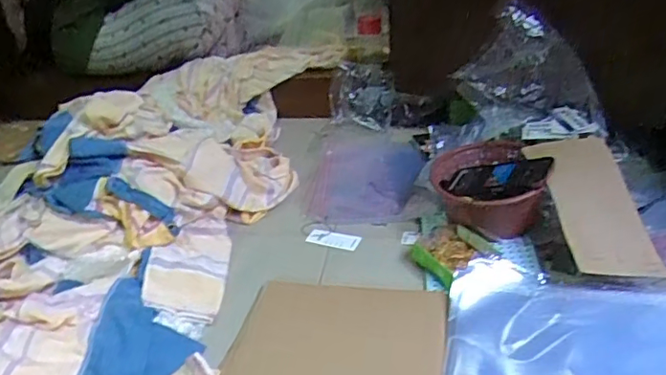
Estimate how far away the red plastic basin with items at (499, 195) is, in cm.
89.8
